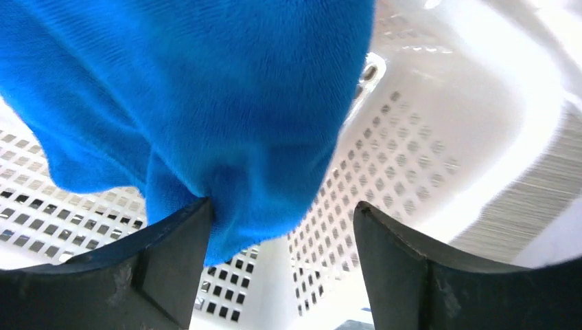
Looking at the spot at <302, 128> and the spot at <68, 161>, what sits nearer the lens is the spot at <302, 128>.
Looking at the spot at <118, 300> and the spot at <99, 47>, what sits nearer the lens is the spot at <118, 300>.
Looking at the spot at <565, 243> and the spot at <445, 250>, what sits nearer the lens is the spot at <445, 250>.
Looking through the camera, the spot at <517, 111> is about 111mm away.
The 3D distance between the spot at <118, 300> and the spot at <565, 243> comes to 377mm.
